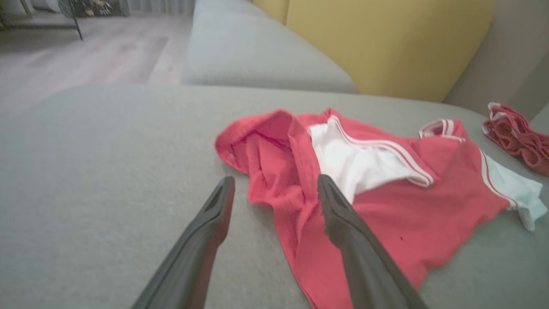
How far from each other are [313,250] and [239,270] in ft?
0.21

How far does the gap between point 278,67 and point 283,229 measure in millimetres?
561

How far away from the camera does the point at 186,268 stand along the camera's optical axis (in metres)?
0.06

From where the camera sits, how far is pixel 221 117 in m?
0.32

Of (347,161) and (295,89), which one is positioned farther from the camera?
(295,89)

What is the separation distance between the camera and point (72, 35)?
1.67 meters

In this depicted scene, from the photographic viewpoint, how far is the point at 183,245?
0.219 ft

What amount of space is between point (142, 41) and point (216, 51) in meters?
1.66

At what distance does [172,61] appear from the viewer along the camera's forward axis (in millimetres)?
1514

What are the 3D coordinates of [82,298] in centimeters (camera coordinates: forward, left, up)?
(13.9, 13.5, -9.4)

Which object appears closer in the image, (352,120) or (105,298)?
(105,298)

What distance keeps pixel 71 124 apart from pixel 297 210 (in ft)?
1.04

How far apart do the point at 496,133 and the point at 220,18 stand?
117.0 cm

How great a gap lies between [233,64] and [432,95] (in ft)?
2.22

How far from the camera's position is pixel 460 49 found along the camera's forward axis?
608 millimetres

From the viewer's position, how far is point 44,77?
108.1 centimetres

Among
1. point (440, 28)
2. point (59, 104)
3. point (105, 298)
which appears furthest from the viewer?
point (440, 28)

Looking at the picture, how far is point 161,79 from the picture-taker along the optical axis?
125.7cm

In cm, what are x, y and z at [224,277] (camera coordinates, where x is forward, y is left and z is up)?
(16.3, 3.9, -9.0)

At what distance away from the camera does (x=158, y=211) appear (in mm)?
190

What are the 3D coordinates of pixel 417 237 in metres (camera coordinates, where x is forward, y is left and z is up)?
(0.206, -0.143, -0.074)

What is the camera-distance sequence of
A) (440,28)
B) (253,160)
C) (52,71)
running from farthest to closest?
(52,71)
(440,28)
(253,160)
